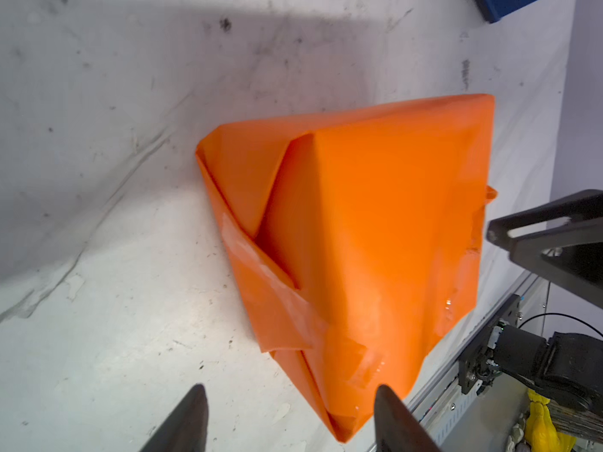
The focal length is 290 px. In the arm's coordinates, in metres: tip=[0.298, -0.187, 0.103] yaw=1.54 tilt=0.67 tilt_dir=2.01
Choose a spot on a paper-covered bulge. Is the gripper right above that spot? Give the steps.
Paper-covered bulge: pixel (348, 197)
Going straight down, the gripper lands at: (200, 310)
Gap right in the picture ≈ 0.028 m
Gap up in the picture ≈ 0.062 m
Picture right, in the arm's axes = (cos(yaw), sin(yaw)) = (cos(1.54), sin(1.54)) = (0.031, 1.000)
Picture up, in the arm's axes = (-sin(yaw), cos(yaw)) = (-1.000, 0.031)
Move = gap right × picture right + gap up × picture up = 0.028 × (0.031, 1.000) + 0.062 × (-1.000, 0.031) = (-0.061, 0.030) m
Target = tip + move = (0.298, -0.187) + (-0.061, 0.030) = (0.237, -0.157) m
Distance to move = √((-0.061)² + 0.030²) = 0.068 m
Lined up (within 0.02 m)? 0.068 ≥ 0.02, so no
